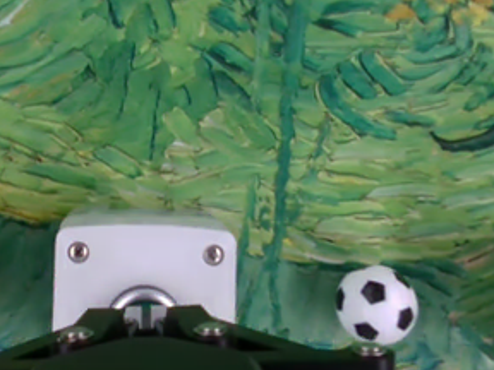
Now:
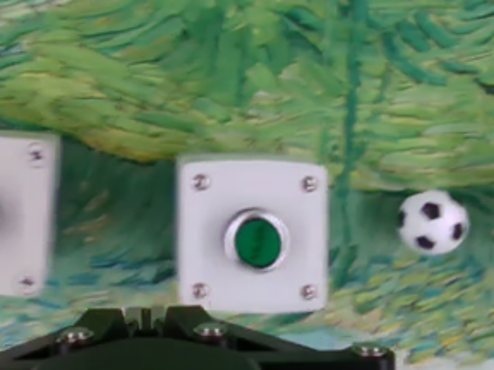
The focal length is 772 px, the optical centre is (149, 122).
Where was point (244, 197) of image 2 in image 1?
[133, 271]
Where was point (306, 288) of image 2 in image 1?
out of view
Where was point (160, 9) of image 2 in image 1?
[59, 41]
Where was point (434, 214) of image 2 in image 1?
[378, 296]
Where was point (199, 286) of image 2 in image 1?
out of view
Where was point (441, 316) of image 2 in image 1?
out of view
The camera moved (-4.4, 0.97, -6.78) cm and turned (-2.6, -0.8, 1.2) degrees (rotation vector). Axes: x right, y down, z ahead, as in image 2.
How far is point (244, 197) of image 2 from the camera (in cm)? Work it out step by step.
Same point in image 1: (133, 271)
Lens distortion: small
Corrected for the turn = (133, 271) rotated by (2.6, 0.8, -1.2) degrees = (147, 235)
Parallax in x = 147 - 244 = -97 px
Pixels from centre = 147 - 149 = -2 px
Depth = (focal length * move right - pixels from centre * move ahead) / parallax = (772 * (-4.4) - (-2) * (-6.78)) / (-97) = (-3396.8 - 13.56) / (-97) = -3410.36 / (-97) = 35.2 cm
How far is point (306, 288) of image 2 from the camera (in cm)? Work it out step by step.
Same point in image 1: out of view, so can't triangulate
Estimated depth: about 36.0 cm
